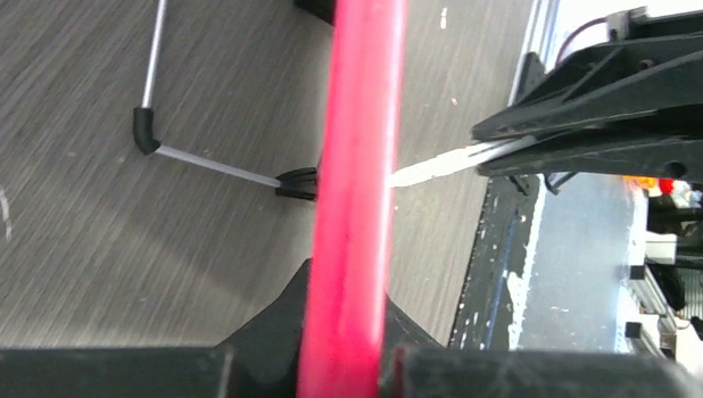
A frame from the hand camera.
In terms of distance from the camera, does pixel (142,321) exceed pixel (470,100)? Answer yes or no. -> no
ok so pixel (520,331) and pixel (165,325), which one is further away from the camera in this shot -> pixel (520,331)
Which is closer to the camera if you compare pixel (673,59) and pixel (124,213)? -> pixel (673,59)
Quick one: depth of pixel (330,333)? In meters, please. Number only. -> 0.061
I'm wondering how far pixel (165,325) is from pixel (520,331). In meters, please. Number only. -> 0.442
